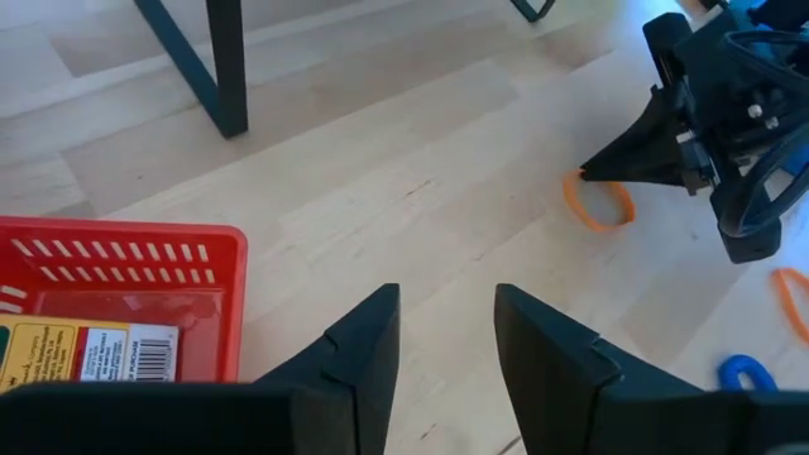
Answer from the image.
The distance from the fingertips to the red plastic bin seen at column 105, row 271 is 17.9 cm.
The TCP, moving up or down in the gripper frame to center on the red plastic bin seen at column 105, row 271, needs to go 3.0 cm down.
